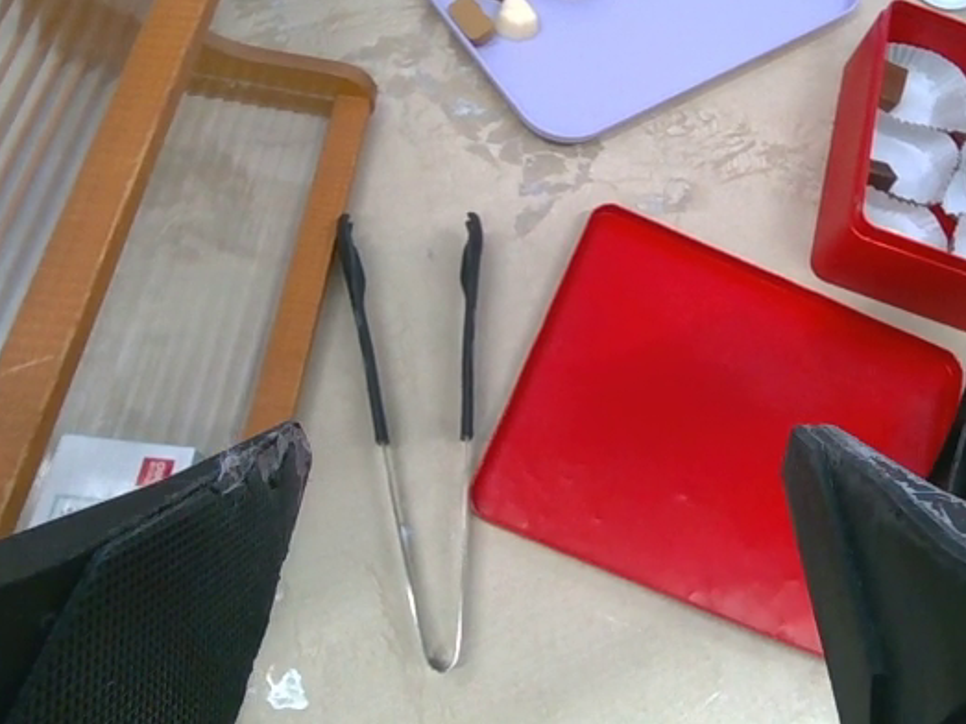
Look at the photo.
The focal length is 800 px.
Q1. Please indicate whether the red box seen at (878, 263) is to the left or right of the robot's gripper in the image.
A1. Right

Q2. Measured directly from the gripper's fingertips, is the red lid seen at (693, 355) more than 20 cm away?
A2. Yes

Q3. i'm wondering: would 40 cm forward leave the fingertips short of the red box seen at (878, 263)?
A3. No

